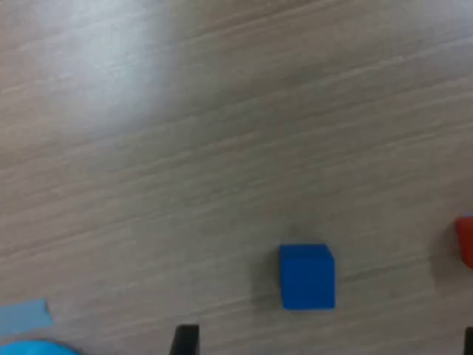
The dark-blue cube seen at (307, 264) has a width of 2.6 centimetres.
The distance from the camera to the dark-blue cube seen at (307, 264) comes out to 22.0 centimetres.
